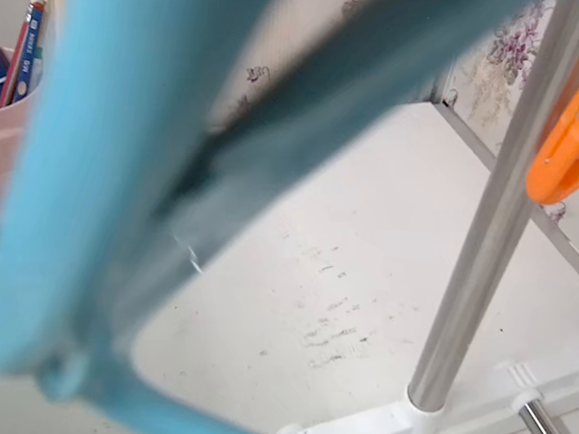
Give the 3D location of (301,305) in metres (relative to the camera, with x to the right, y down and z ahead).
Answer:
(0.013, 0.067, 0.441)

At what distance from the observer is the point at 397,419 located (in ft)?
1.084

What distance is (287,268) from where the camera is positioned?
46.7cm

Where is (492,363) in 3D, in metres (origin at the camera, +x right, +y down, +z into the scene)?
(0.161, 0.107, 0.417)

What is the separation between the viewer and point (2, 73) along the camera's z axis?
0.447 m

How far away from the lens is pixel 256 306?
1.430 feet

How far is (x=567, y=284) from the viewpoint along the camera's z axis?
48.4 centimetres

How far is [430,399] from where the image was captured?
1.050 ft

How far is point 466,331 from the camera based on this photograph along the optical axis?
0.279 metres

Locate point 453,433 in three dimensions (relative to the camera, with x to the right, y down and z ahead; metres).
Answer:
(0.108, 0.131, 0.345)

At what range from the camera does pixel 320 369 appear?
0.400 m

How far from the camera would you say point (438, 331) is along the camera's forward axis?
28.8cm
